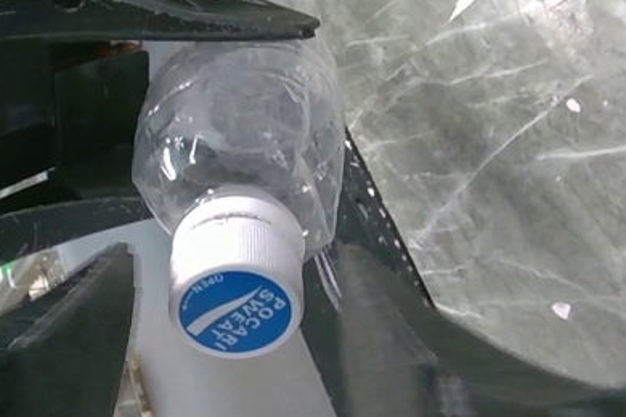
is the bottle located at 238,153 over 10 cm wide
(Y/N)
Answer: N
